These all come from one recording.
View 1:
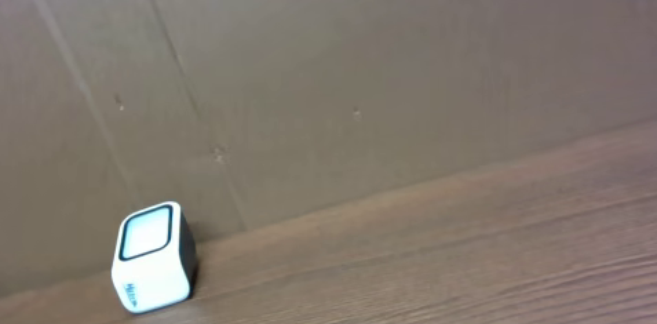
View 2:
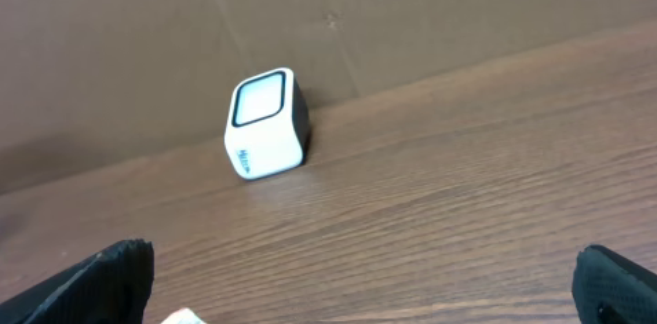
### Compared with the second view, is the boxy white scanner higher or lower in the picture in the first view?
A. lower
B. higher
A

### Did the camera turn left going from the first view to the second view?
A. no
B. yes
B

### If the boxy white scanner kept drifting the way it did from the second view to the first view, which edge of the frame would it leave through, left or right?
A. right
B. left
B

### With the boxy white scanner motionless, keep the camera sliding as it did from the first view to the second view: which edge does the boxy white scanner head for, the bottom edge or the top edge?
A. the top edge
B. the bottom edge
A

